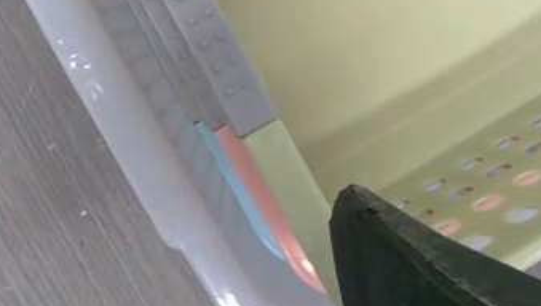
Query: How far is point (535, 139) from where the picture was taken? Reply in plain English.
Result: In camera coordinates, point (535, 139) has a depth of 0.236 m.
Query: Point (187, 125) or point (276, 220), which one's closer? Reply in plain English.
Result: Between point (276, 220) and point (187, 125), the one closer to the camera is point (276, 220).
Query: From this vantage point, how far off is point (417, 15)? Reply in plain English.
Result: From the viewpoint of this photo, point (417, 15) is 0.258 m away.
Query: How far off is point (280, 109) from whoever took this picture? Reply in plain English.
Result: Measured from the camera, point (280, 109) is 0.247 m away.
Query: Looking at this photo, what's the depth of point (120, 160)? Reply in plain English.
Result: Measured from the camera, point (120, 160) is 0.216 m away.
Query: From this vantage point, how far off is point (86, 24)? Reply in plain English.
Result: Point (86, 24) lies at roughly 0.204 m from the camera.
Query: Judging from the image, how far is point (86, 24) from point (120, 160)? Reply in plain English.
Result: The Euclidean distance from point (86, 24) to point (120, 160) measures 0.044 m.
